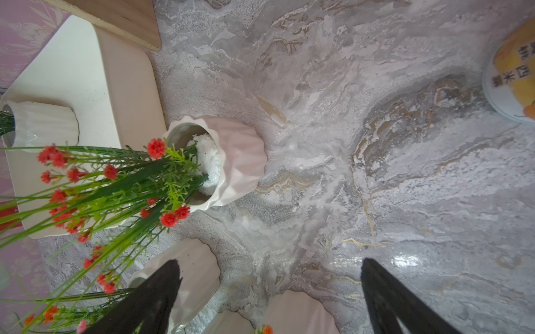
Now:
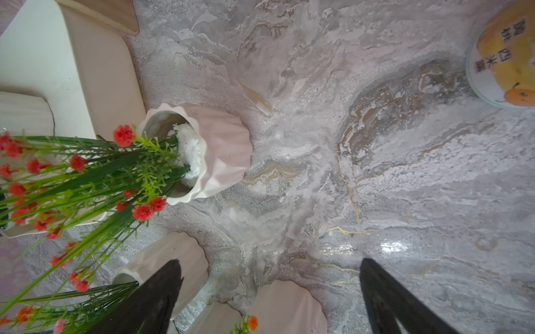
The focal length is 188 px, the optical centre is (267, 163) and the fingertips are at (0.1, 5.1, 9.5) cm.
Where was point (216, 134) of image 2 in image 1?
[234, 145]
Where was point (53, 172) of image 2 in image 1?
[88, 180]
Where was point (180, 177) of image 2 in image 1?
[198, 185]
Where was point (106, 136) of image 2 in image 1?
[129, 145]
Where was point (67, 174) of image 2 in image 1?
[100, 182]
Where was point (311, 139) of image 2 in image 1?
[325, 150]
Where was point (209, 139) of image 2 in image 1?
[227, 149]
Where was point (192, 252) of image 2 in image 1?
[204, 258]
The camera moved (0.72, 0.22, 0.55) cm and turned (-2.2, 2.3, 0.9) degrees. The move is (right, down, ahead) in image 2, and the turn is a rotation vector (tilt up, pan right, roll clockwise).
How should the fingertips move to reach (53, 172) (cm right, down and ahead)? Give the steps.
Same point in image 1: (88, 180)
Lens distortion: small
Corrected for the turn = (88, 180) rotated by (2.2, -2.3, -0.9) degrees = (74, 176)
Parallax in x = 74 - 53 = 21 px
Pixels from centre = 74 - 267 = -193 px
Depth = (focal length * move right - pixels from centre * move ahead) / parallax = (188 * 0.72 - (-193) * 0.55) / 21 = (135.36 - (-106.15)) / 21 = 241.51 / 21 = 11.5 cm
Right of the camera = (x - centre x) * depth / focal length = (53 - 267) * 11.5 / 188 = -13.1 cm
Down from the camera = (y - centre y) * depth / focal length = (172 - 163) * 11.5 / 188 = 0.6 cm
Offset = (right, down, depth) - fingertips = (-13.1, 0.6, 11.5) - (0.1, 5.1, 9.5) = (-13.2, -4.5, 2.0) cm
Between the fingers? no
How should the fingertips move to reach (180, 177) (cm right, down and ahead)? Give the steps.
Same point in image 1: (198, 185)
Lens distortion: small
Corrected for the turn = (198, 185) rotated by (2.2, -2.3, -0.9) degrees = (190, 179)
Parallax in x = 190 - 180 = 10 px
Pixels from centre = 190 - 267 = -77 px
Depth = (focal length * move right - pixels from centre * move ahead) / parallax = (188 * 0.72 - (-77) * 0.55) / 10 = (135.36 - (-42.35)) / 10 = 177.71 / 10 = 17.8 cm
Right of the camera: about -8.3 cm
Down from the camera: about 1.2 cm
Offset = (right, down, depth) - fingertips = (-8.3, 1.2, 17.8) - (0.1, 5.1, 9.5) = (-8.4, -3.9, 8.3) cm
Between the fingers? no
